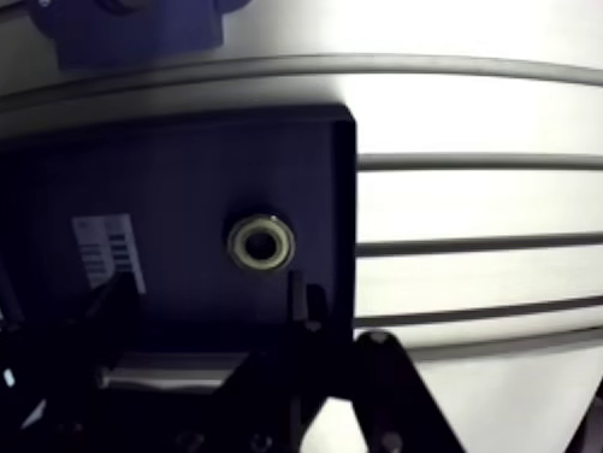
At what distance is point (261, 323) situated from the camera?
0.861ft

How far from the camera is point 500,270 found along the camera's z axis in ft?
0.849

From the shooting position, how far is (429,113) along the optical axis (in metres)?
0.218

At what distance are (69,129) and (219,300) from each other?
126 millimetres

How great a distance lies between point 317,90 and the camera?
0.214m

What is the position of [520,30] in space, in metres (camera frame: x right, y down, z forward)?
(0.110, -0.098, 0.197)

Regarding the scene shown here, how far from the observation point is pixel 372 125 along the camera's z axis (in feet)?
0.724

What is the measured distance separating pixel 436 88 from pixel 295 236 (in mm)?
104

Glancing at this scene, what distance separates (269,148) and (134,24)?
87 mm

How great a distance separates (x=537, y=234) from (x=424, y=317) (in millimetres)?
87

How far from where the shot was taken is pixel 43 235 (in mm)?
237

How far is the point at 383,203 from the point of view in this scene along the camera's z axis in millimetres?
239

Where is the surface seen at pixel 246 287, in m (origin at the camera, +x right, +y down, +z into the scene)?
(-0.030, 0.033, 0.252)

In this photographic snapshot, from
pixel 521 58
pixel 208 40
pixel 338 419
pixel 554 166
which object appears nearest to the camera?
pixel 208 40

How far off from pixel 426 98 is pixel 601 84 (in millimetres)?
109

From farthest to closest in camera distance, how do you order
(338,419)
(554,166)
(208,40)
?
(338,419), (554,166), (208,40)

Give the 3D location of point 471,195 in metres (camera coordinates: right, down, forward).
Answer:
(0.092, -0.017, 0.237)

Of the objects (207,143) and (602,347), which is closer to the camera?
(207,143)

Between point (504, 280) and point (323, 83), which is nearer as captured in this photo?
point (323, 83)

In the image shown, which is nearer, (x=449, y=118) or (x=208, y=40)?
(x=208, y=40)

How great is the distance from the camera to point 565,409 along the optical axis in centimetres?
30.1

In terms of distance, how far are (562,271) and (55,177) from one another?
12.05 inches

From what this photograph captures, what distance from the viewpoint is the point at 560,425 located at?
311 mm
